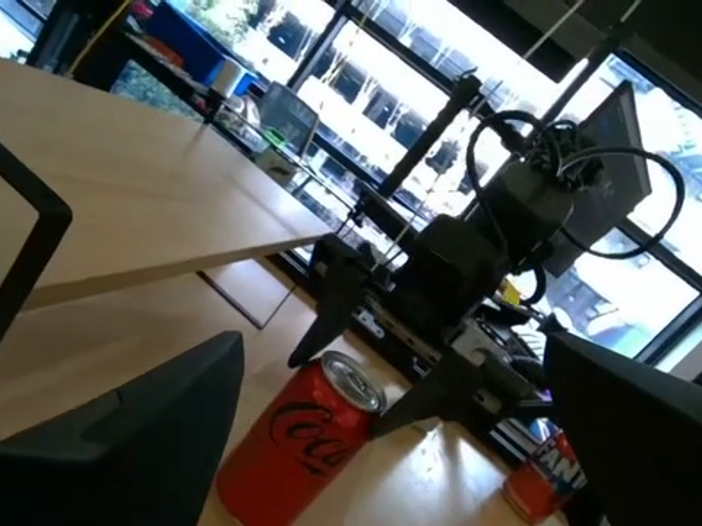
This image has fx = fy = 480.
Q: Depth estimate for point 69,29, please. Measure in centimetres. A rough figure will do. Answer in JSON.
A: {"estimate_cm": 236}
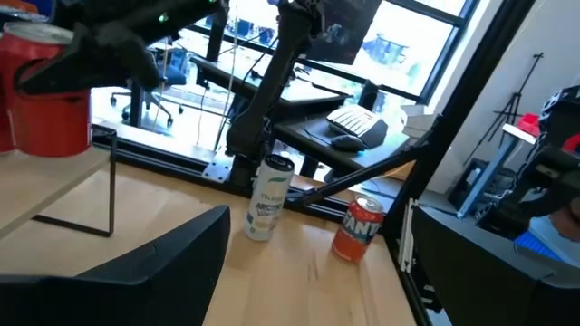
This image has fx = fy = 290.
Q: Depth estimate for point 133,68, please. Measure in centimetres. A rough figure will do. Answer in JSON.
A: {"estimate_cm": 25}
